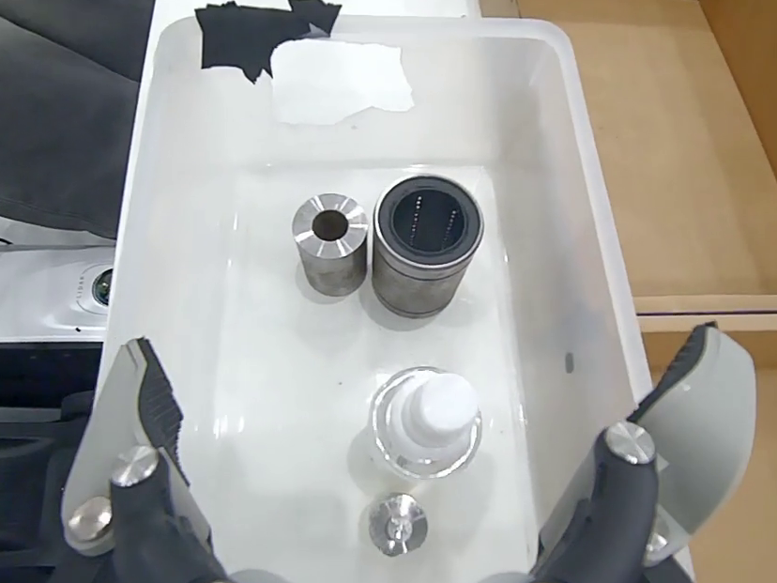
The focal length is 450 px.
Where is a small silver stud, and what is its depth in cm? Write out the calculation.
Position in the image: (396, 524)
Edges: (385, 496), (408, 551)
Apparent size = sqrt((408 - 385)^2 + (551 - 496)^2) = 60 px
Actual size ≈ 2.4 cm
Depth = focal length * actual size / apparent size = 450 * 2.4 / 60 = 18.0 cm
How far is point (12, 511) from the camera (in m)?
0.48
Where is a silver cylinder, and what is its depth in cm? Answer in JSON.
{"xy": [327, 241], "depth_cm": 22.6}
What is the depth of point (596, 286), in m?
0.18
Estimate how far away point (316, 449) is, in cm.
24.1
